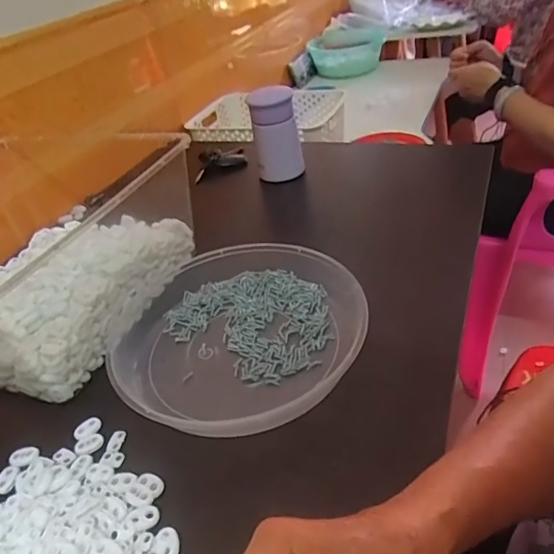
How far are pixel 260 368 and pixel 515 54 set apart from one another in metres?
1.813

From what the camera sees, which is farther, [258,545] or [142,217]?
[142,217]

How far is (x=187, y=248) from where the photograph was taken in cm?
59.0

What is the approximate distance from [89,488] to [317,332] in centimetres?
23.0

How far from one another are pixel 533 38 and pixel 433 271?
4.496ft

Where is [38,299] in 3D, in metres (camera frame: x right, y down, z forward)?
(-0.231, 0.022, 0.470)

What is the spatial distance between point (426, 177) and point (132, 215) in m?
0.464

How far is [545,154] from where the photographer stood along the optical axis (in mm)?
965

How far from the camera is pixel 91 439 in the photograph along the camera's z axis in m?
0.400

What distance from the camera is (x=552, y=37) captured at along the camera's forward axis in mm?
1004

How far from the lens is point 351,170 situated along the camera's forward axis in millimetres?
780

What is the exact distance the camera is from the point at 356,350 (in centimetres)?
39.4

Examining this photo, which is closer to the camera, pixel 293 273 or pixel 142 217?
pixel 293 273

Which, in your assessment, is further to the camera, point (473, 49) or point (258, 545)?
point (473, 49)

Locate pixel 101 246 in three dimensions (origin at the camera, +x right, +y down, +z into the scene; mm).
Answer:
(-184, -32, 510)

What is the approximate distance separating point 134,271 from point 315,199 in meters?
0.391

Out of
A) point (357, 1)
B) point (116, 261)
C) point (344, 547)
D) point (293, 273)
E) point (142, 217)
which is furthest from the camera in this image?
point (357, 1)

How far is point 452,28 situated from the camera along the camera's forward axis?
158.5 cm

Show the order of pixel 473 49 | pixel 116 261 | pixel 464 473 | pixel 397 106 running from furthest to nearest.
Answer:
pixel 397 106 → pixel 473 49 → pixel 116 261 → pixel 464 473

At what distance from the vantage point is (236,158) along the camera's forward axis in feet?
2.774

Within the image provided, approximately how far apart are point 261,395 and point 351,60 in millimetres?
1410

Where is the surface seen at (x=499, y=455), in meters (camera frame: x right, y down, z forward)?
(0.124, 0.099, 0.268)

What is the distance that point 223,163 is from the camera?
2.732 feet
